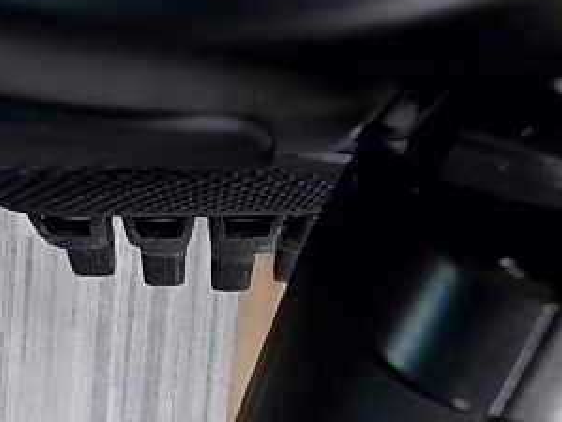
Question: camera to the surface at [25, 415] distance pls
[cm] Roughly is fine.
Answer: 68

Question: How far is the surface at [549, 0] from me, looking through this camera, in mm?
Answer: 56

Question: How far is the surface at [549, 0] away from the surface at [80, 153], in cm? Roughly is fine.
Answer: 5

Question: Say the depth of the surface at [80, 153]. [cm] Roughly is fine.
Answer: 7

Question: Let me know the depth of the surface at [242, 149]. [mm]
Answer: 68

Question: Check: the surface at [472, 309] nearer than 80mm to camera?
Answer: yes

